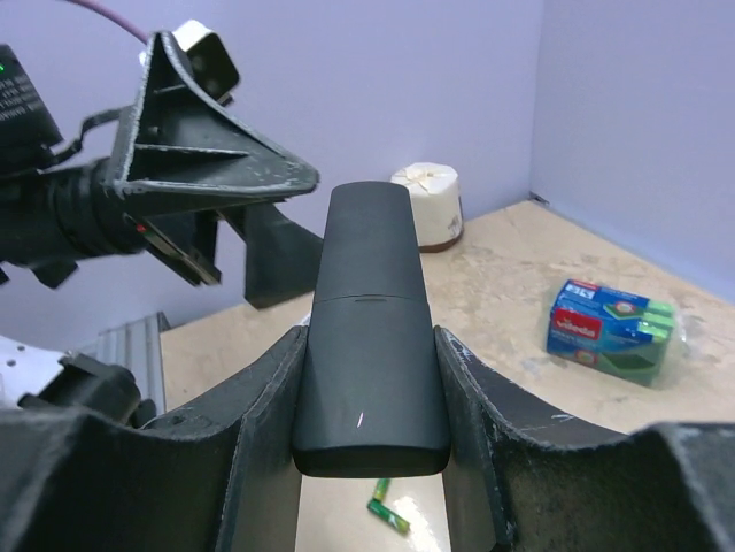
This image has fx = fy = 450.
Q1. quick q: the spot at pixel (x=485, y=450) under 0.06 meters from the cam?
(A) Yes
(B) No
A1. B

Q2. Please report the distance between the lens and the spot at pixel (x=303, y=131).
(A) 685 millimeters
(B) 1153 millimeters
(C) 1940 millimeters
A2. A

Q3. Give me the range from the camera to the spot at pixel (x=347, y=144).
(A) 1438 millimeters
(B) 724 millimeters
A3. B

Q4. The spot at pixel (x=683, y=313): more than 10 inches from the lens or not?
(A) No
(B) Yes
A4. B

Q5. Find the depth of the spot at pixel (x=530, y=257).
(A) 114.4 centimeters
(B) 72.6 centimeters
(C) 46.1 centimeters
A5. B

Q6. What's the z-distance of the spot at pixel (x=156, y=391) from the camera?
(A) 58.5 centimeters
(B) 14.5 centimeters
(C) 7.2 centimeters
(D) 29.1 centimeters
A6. A

